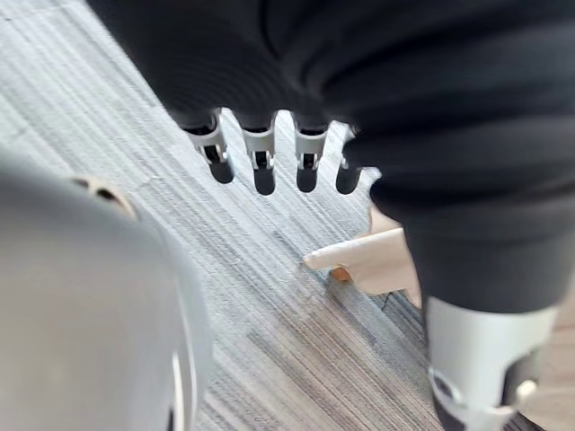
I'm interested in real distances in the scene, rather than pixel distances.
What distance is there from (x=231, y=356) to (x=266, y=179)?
426 millimetres

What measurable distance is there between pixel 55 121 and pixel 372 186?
2.026 ft

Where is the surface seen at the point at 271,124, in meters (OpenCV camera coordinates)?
(-0.012, -0.050, 0.135)

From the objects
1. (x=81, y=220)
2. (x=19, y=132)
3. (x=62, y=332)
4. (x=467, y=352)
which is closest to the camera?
(x=467, y=352)

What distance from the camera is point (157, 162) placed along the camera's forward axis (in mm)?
530

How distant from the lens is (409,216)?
0.057 metres

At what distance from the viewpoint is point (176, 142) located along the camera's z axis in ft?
1.836

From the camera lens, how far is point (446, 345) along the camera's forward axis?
65mm

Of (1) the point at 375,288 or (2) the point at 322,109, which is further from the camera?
(1) the point at 375,288

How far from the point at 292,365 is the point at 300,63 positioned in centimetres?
55.2

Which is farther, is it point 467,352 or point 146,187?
point 146,187

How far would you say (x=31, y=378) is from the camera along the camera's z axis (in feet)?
0.309

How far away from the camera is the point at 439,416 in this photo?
3.03 inches

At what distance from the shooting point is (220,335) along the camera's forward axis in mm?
487

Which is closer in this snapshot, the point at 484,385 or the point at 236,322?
the point at 484,385

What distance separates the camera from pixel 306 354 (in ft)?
1.768

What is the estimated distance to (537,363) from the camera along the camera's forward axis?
0.062 meters

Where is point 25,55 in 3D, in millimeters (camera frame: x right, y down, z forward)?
(-489, -308, 487)

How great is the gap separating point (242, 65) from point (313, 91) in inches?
0.71

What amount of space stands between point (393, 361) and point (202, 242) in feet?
1.592

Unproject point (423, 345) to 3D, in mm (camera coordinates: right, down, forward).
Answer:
(306, 288, 657)

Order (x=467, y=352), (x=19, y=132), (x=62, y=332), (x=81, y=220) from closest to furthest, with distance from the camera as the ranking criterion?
(x=467, y=352)
(x=62, y=332)
(x=81, y=220)
(x=19, y=132)

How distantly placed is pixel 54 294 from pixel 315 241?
0.541 meters
